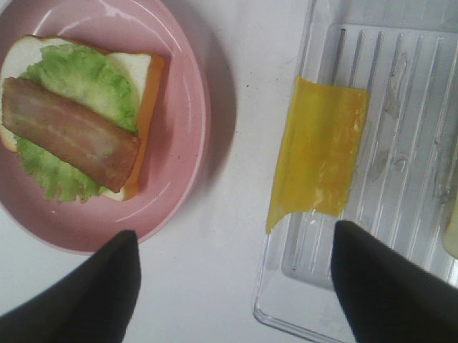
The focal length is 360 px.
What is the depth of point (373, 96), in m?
0.23
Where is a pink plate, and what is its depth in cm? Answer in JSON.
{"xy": [117, 25], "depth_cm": 27.5}
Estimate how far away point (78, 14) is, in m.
0.28
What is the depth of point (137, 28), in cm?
26.9
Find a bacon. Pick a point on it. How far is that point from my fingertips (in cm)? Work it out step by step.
Where the fingertips would meet: pixel (229, 251), depth ≈ 12.0 cm
Bacon: pixel (62, 126), depth ≈ 27.0 cm
Forward = object depth − fingertip depth = 27.0 − 12.0 = 15.0 cm
Right of the fingertips ≈ -12.5 cm
Down from the fingertips ≈ -5.5 cm
Total distance = √(forward² + right² + down²) = √(15.0² + (-12.5)² + (-5.5)²) = 20.3 cm
